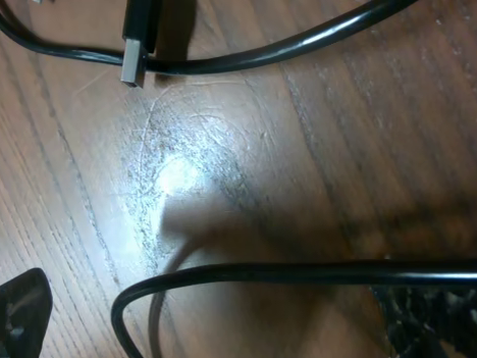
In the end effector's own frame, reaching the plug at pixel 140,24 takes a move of 2.0 cm left, 7.2 cm up and 3.8 cm forward.
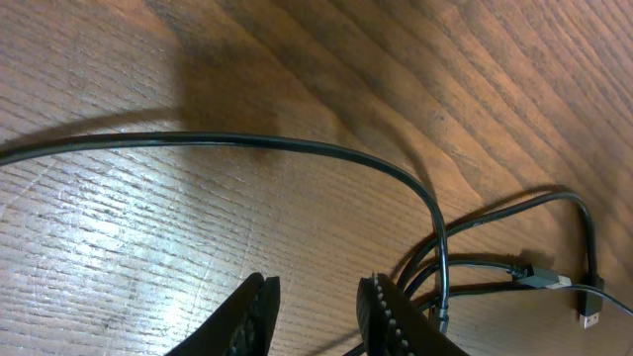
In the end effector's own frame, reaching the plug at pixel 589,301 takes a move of 19.1 cm right, 10.4 cm down and 9.3 cm forward.
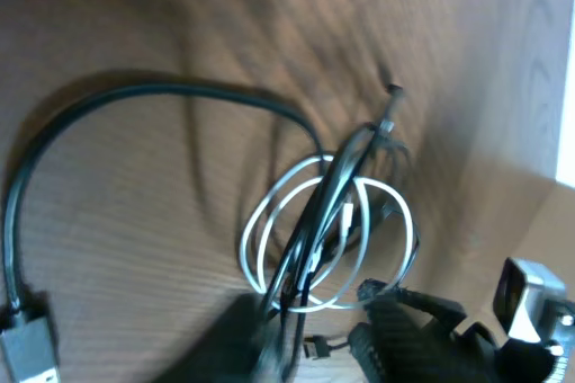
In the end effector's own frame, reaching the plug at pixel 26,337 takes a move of 10.4 cm left, 3.7 cm down and 2.2 cm forward.
